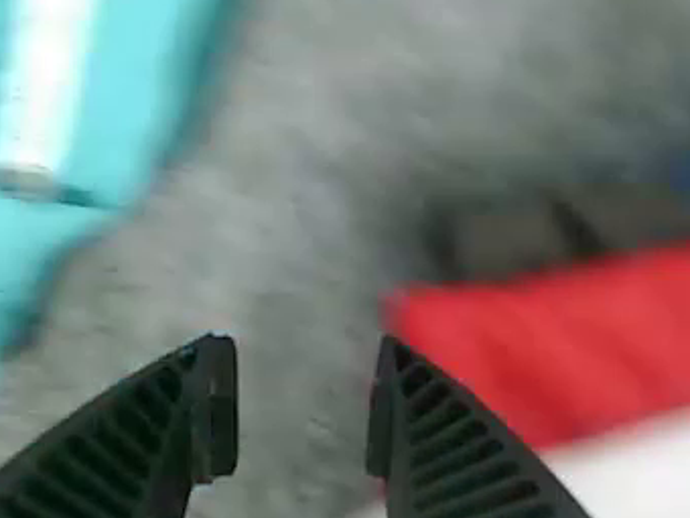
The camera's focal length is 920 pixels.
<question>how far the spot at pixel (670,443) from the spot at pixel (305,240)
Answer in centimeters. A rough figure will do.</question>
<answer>Roughly 7 cm</answer>
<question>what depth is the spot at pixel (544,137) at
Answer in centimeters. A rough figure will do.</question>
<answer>Roughly 19 cm</answer>
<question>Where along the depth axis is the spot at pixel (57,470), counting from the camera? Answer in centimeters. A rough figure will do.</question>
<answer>Roughly 10 cm</answer>
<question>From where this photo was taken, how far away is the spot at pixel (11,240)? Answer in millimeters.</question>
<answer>Roughly 156 mm</answer>
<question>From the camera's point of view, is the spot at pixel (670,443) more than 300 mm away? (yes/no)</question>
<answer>No</answer>
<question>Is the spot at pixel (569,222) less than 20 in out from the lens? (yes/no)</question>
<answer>Yes</answer>
